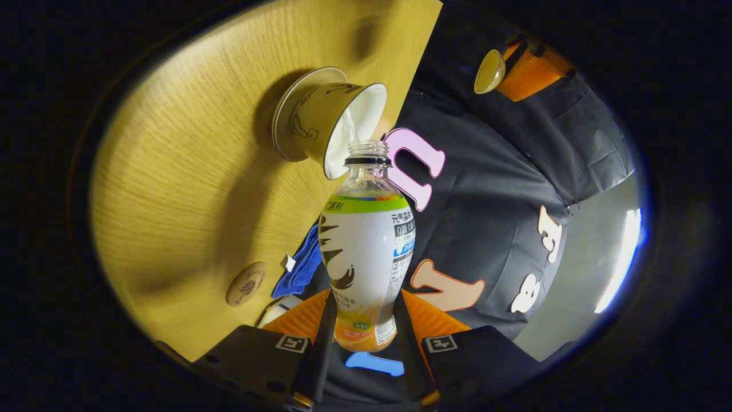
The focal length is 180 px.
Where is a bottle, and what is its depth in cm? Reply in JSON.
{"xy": [367, 232], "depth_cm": 9.1}
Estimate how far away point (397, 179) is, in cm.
70.7
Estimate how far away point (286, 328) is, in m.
0.077
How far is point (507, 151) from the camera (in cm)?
69.8
